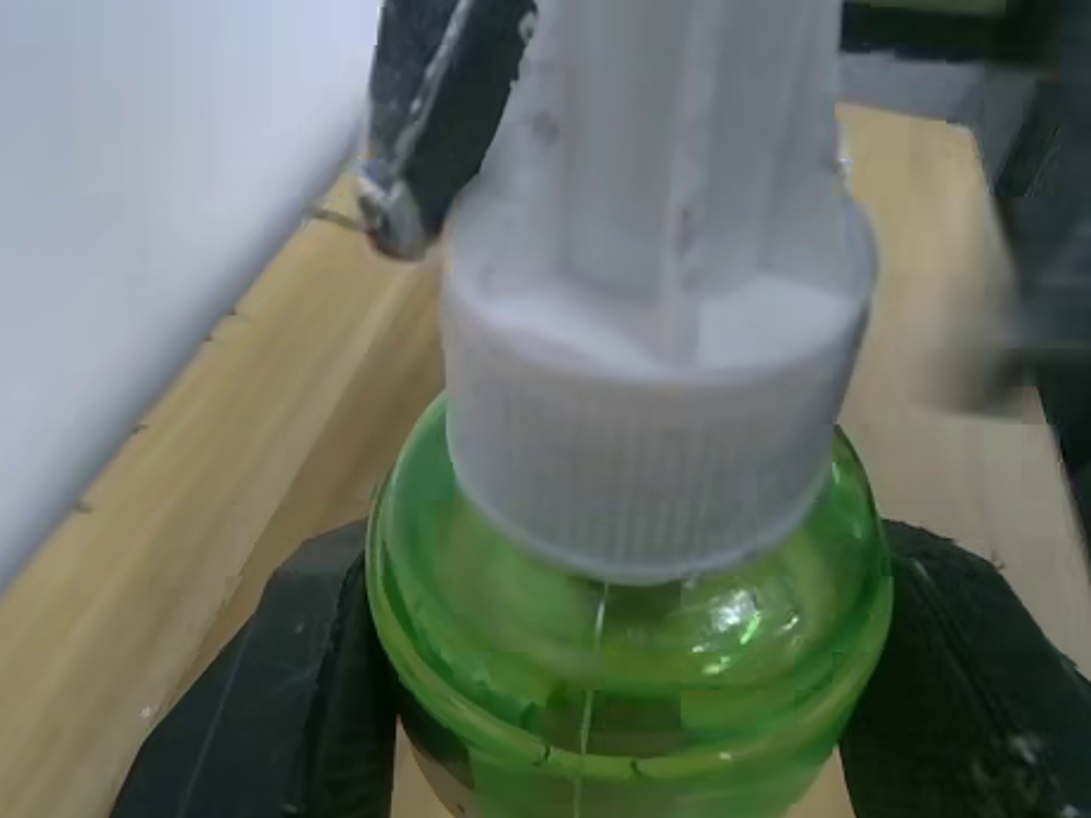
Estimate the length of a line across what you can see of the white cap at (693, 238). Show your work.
Real size ≈ 2.6 cm
Edges: (449, 238), (869, 238)
Size in pixels = 869 − 449 = 420 px
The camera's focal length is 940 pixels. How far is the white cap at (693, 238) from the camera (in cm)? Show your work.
Distance from the camera = focal length × real size / size in pixels = 940 × 2.6 / 420 = 5.8 cm
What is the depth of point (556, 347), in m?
0.054
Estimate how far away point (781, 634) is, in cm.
6.6
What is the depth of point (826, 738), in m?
0.072
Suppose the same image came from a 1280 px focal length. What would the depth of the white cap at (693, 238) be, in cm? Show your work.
Distance from the camera = focal length × real size / size in pixels = 1280 × 2.6 / 420 = 7.9 cm
